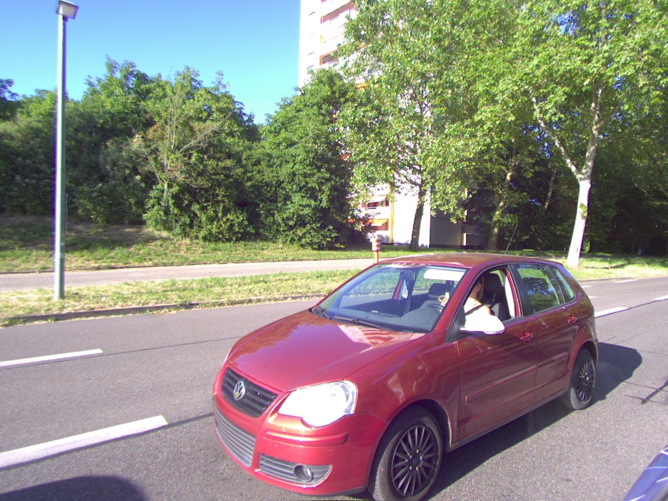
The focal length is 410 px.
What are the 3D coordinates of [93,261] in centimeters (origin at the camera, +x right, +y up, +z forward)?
(-880, -40, 1531)

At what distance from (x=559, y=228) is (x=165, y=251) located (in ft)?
115

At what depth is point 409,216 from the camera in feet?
153

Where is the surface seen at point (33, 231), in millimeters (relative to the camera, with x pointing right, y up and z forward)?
(-12062, 751, 16843)

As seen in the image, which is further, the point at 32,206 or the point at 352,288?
the point at 32,206

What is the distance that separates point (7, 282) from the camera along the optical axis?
11.6 metres

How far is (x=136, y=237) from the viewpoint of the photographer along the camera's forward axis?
1823 centimetres

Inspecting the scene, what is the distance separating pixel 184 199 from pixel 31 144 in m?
7.44

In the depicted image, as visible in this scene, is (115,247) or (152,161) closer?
(115,247)

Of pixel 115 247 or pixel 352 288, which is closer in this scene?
pixel 352 288

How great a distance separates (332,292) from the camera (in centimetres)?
378

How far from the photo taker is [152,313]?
904 centimetres

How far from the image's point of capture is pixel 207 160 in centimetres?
2002

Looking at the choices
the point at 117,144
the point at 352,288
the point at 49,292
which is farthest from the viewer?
the point at 117,144

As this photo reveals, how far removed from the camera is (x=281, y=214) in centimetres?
2165

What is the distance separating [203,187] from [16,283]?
35.4 feet

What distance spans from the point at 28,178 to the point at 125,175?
3764mm

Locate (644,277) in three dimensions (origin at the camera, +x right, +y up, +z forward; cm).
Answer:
(1557, -131, 2054)

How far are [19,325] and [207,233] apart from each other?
485 inches

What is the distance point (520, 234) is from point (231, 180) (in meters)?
28.1

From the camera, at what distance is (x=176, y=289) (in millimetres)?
10730

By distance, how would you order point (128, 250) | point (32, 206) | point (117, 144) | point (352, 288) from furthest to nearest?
point (117, 144) → point (32, 206) → point (128, 250) → point (352, 288)

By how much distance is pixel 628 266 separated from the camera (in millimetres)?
25014
